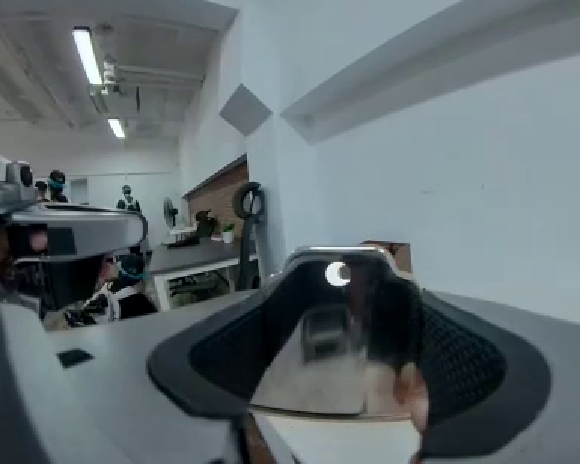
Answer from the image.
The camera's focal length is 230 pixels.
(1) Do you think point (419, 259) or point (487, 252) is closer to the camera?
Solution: Point (487, 252)
